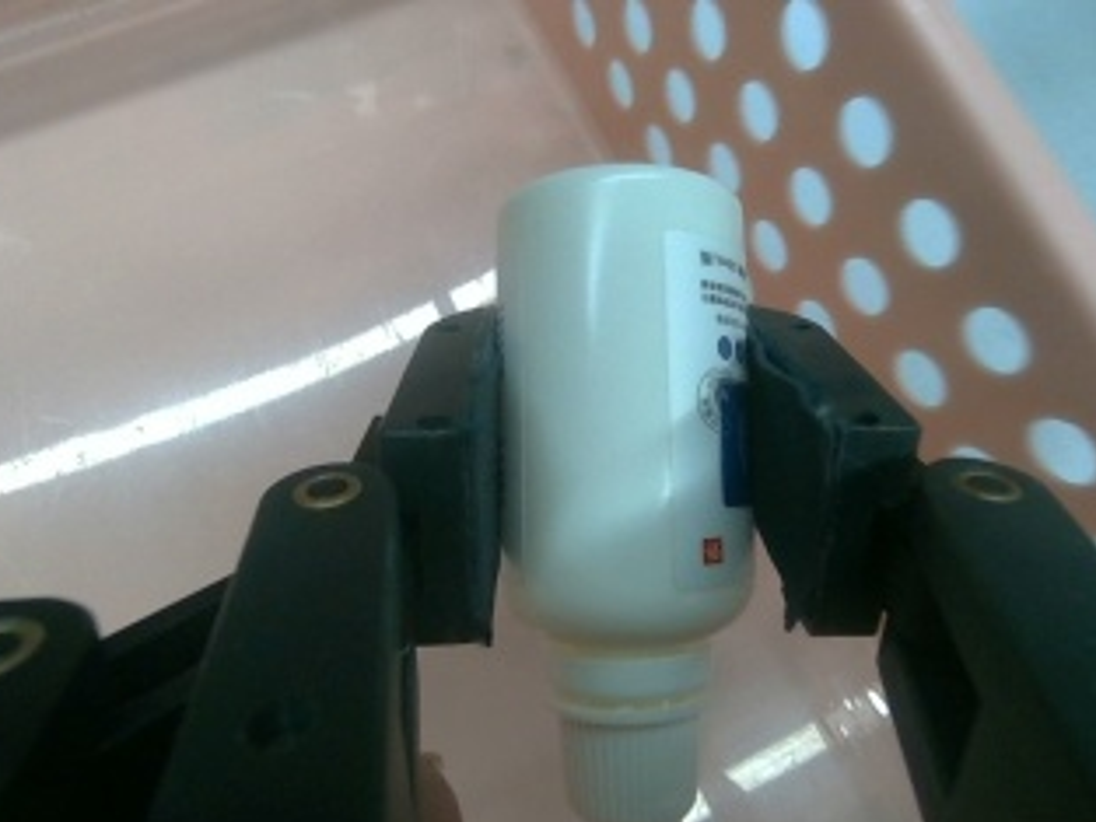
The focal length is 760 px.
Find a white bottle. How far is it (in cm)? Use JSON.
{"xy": [625, 292], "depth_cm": 8.9}
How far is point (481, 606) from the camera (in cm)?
8.4
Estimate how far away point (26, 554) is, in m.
0.137
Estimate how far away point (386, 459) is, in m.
0.079
